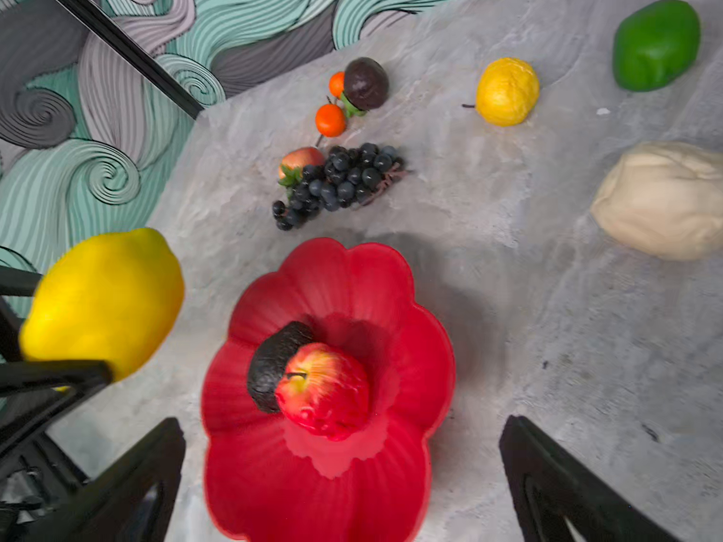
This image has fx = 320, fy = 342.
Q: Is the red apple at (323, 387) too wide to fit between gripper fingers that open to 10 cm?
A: No.
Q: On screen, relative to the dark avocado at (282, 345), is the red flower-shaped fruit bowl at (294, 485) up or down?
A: down
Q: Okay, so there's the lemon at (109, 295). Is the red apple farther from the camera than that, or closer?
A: farther
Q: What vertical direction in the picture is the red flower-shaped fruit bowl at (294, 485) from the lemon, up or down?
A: down
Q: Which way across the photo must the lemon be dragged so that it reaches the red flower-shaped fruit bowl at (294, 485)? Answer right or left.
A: right
